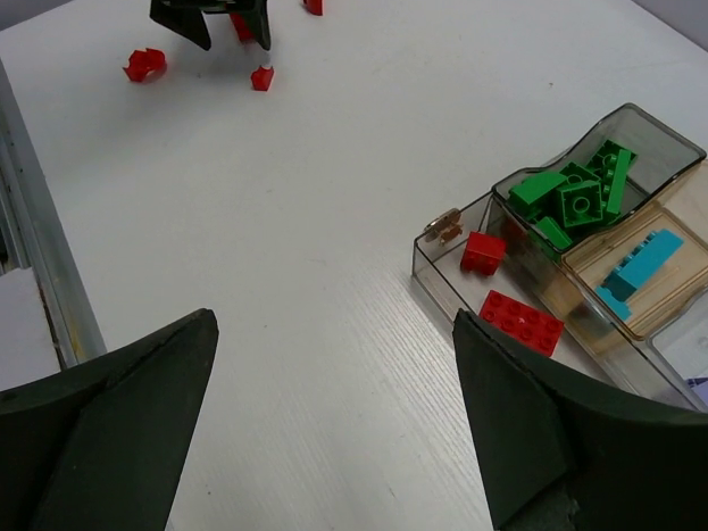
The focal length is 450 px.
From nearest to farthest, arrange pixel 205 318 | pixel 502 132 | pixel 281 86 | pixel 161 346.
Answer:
pixel 161 346 → pixel 205 318 → pixel 502 132 → pixel 281 86

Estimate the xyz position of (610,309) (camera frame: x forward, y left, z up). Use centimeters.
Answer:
(31.5, -18.3, -3.2)

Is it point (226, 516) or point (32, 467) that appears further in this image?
point (226, 516)

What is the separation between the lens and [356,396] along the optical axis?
0.365 m

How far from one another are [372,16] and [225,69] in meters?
0.196

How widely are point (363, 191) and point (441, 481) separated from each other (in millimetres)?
271

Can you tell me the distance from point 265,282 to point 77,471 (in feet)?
1.126

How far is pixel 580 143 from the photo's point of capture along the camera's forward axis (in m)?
0.394

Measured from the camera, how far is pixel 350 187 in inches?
17.88

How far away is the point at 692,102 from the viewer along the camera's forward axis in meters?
0.466

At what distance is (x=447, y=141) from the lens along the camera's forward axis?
46.9 cm

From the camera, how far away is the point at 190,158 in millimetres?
487

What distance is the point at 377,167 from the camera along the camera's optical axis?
18.16 inches

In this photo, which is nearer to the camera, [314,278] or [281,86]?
[314,278]

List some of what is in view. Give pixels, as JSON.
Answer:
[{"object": "compartmented clear plastic tray", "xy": [435, 276]}]

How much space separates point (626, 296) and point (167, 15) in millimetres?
527

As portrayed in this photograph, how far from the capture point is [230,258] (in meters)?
0.429

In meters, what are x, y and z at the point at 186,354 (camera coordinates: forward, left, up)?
(0.123, 0.046, -0.025)
